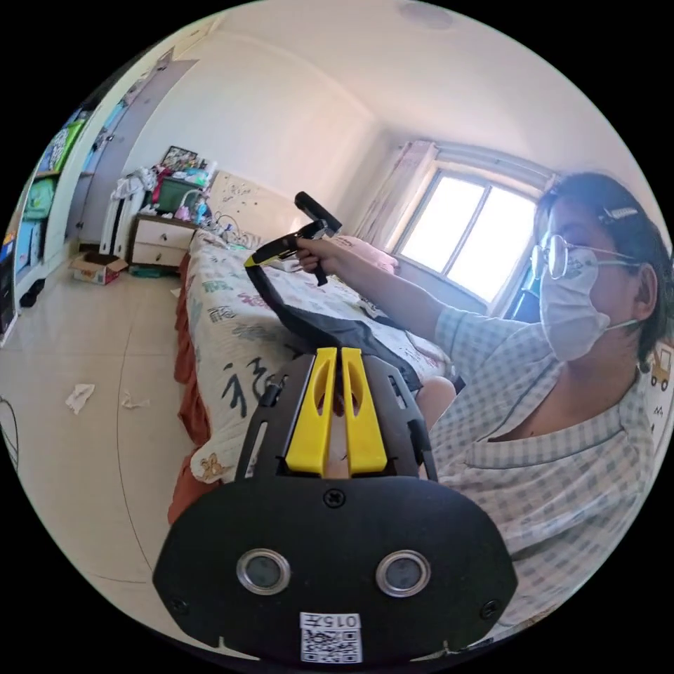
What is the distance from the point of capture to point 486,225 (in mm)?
1662

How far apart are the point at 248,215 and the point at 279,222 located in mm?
418

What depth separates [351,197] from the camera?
247.0 centimetres

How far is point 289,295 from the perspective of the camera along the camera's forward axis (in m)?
0.721

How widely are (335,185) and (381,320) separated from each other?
2383 millimetres

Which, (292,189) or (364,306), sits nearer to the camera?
(364,306)

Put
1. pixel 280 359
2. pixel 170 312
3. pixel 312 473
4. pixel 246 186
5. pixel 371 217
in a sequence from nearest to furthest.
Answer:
pixel 312 473 → pixel 280 359 → pixel 170 312 → pixel 246 186 → pixel 371 217

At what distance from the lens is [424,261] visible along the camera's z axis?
7.356 feet

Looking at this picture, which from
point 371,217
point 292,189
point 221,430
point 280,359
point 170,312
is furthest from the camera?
point 371,217

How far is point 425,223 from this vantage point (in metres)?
2.203

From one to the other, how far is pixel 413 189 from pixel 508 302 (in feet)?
6.149

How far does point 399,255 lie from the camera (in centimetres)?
234.2

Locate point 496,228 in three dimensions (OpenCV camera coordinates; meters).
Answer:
(1.788, -1.321, 1.592)

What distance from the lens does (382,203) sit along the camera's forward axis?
2.229 meters

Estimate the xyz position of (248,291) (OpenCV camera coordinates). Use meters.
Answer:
(-0.305, -0.172, 0.592)

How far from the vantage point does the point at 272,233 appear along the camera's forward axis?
2084 millimetres

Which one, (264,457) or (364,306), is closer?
(264,457)

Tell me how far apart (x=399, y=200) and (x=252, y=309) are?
258.6 centimetres

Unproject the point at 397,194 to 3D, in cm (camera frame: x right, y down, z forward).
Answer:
(75.3, -196.0, 209.0)

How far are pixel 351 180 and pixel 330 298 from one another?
2.486 metres

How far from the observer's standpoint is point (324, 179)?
2052 mm

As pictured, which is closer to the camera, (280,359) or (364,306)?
(280,359)

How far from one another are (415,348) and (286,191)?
7.622 ft
